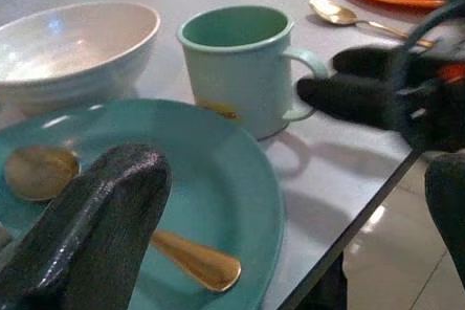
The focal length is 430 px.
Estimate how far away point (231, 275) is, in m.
0.191
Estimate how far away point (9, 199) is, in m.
0.253
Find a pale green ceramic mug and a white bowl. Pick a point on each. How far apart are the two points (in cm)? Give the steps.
Pale green ceramic mug: at (238, 51), depth ~ 26.2 cm
White bowl: at (80, 53), depth ~ 37.9 cm
Difference across the image ~ 15.0 cm
Depth difference = 37.9 - 26.2 = 11.7 cm
Total distance = sqrt(difference across the image**2 + depth difference**2) = sqrt(15.0**2 + 11.7**2) = 19.0 cm
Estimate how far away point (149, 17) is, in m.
0.365
